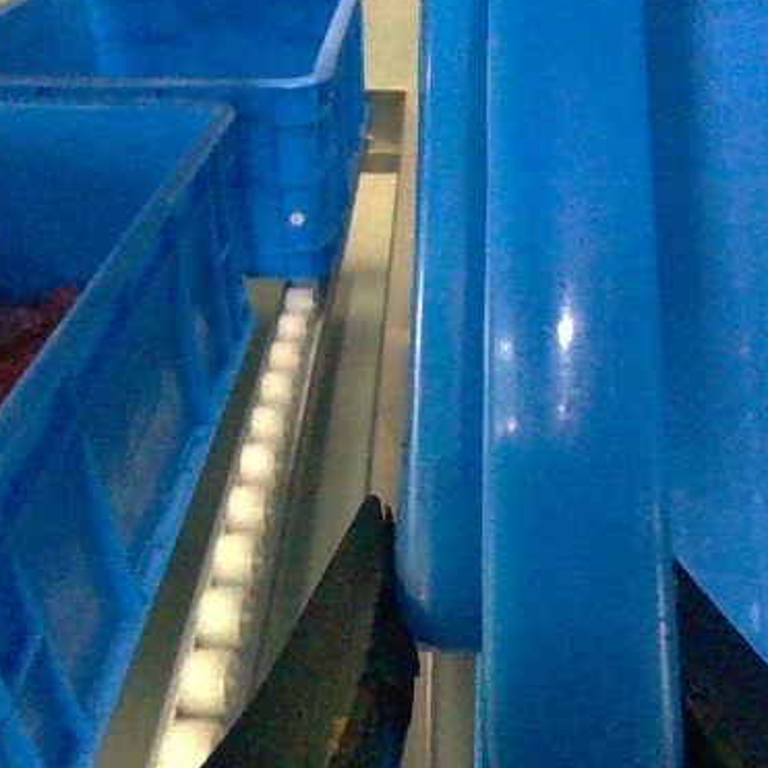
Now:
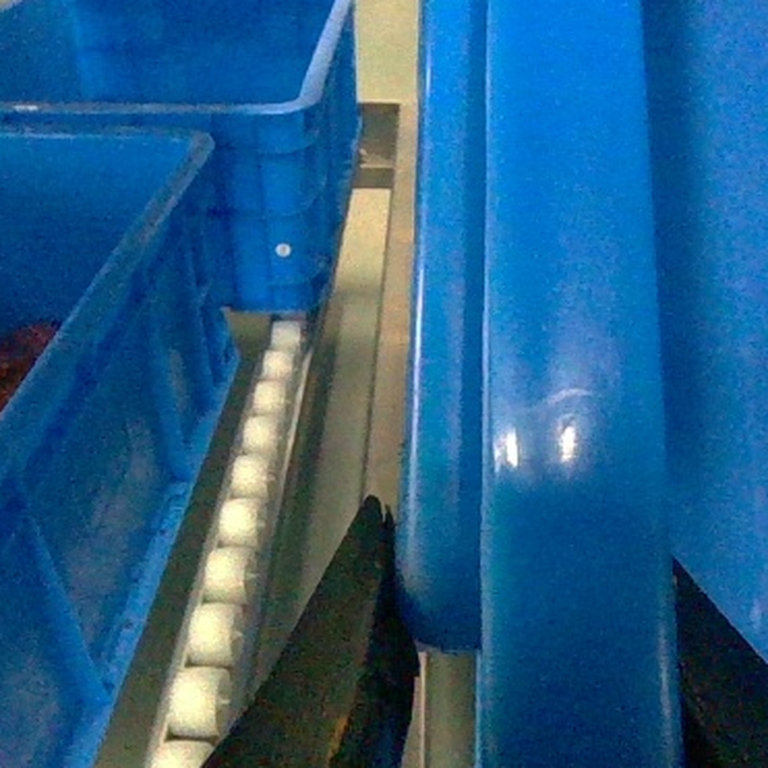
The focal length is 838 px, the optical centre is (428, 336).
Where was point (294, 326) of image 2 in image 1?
[307, 291]
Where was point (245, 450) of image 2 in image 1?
[262, 401]
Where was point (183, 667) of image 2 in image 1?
[208, 587]
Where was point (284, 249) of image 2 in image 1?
[298, 218]
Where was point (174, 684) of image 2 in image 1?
[201, 601]
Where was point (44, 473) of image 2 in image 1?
[89, 390]
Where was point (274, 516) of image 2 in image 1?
[290, 461]
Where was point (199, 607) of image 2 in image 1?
[222, 536]
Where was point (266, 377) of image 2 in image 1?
[281, 337]
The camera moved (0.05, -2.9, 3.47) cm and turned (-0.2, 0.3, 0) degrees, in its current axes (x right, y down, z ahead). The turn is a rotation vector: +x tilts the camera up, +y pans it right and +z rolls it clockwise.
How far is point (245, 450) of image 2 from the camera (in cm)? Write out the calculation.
Same point in image 1: (262, 401)
Lens distortion: small
Corrected for the turn = (262, 401) rotated by (0.2, -0.3, 0) degrees = (257, 398)
Disparity in y = 398 - 450 = -52 px
Pixels from centre = 398 - 336 = 62 px
Depth = (focal length · move down - pixels from centre · move ahead) / disparity = (838 · (-2.9) - 62 · 3.47) / (-52) = (-2430.2 - 215.14) / (-52) = -2645.34 / (-52) = 50.9 cm
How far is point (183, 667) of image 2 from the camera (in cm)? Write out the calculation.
Same point in image 1: (208, 587)
Lens distortion: small
Corrected for the turn = (208, 587) rotated by (0.2, -0.3, 0) degrees = (204, 584)
Disparity in y = 584 - 667 = -83 px
Pixels from centre = 584 - 336 = 248 px
Depth = (focal length · move down - pixels from centre · move ahead) / disparity = (838 · (-2.9) - 248 · 3.47) / (-83) = (-2430.2 - 860.56) / (-83) = -3290.76 / (-83) = 39.6 cm
